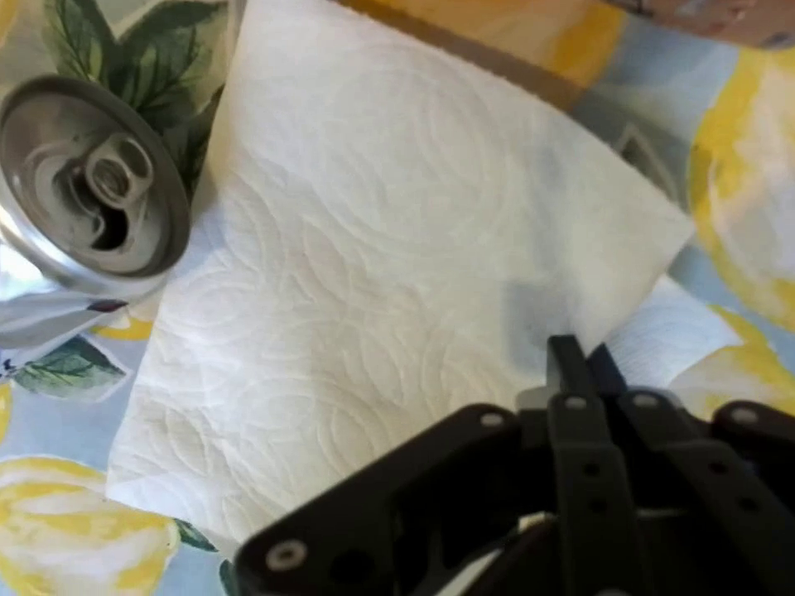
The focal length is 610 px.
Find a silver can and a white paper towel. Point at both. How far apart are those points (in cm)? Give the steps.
Silver can: pixel (64, 212), depth ≈ 14.5 cm
White paper towel: pixel (431, 230), depth ≈ 16.9 cm
Offset across the image ≈ 8.6 cm
Depth offset = 16.9 − 14.5 = 2.4 cm
Distance = √(offset across the image² + depth offset²) = √(8.6² + 2.4²) = 8.9 cm
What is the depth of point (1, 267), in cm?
14.3
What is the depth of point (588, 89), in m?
0.159
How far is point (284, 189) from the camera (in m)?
0.171
